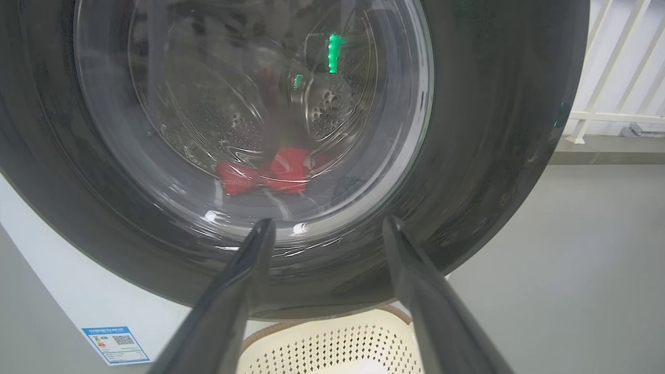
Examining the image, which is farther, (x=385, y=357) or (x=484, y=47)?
(x=385, y=357)

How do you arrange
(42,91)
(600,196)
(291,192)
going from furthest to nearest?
1. (600,196)
2. (291,192)
3. (42,91)

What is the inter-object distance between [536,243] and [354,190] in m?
0.765

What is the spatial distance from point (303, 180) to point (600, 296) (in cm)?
80.2

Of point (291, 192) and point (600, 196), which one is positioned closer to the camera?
point (291, 192)

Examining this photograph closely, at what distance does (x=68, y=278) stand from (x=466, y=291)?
731 millimetres

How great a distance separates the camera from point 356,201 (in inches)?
13.69

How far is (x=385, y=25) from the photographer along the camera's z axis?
0.258 meters

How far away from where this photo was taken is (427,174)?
30.2 cm

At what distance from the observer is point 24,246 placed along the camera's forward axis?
29.5 cm

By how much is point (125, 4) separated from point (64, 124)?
0.120 metres

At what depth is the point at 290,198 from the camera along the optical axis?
1.211 ft

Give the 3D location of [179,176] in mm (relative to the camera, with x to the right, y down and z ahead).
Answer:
(-183, -11, 326)

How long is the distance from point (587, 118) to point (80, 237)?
1.923m

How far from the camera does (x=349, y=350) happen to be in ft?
1.587

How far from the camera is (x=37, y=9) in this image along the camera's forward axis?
0.184 m

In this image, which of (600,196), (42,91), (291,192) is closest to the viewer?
(42,91)

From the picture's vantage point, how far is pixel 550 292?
2.184 ft

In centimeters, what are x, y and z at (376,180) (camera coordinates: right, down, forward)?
(5.4, -0.6, 33.7)

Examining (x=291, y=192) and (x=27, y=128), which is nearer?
(x=27, y=128)

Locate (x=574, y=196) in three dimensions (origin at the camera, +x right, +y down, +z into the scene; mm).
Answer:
(947, 36, 1062)

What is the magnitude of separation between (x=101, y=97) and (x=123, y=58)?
0.042 m

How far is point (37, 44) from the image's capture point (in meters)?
0.196
